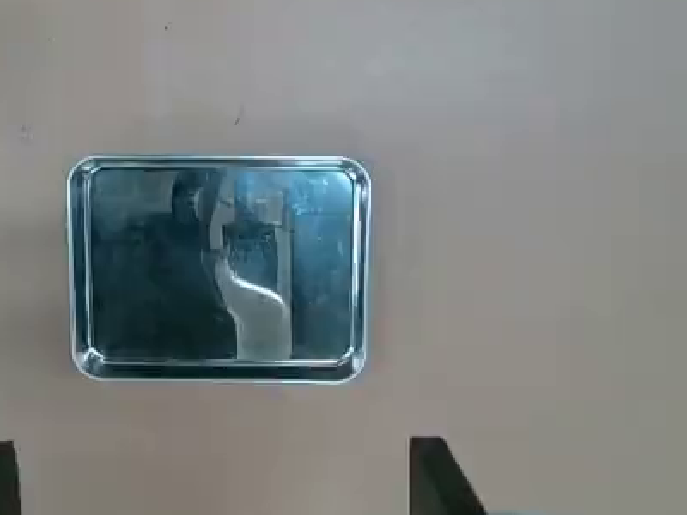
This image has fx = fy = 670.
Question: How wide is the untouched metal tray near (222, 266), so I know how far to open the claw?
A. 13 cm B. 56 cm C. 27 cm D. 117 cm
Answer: C

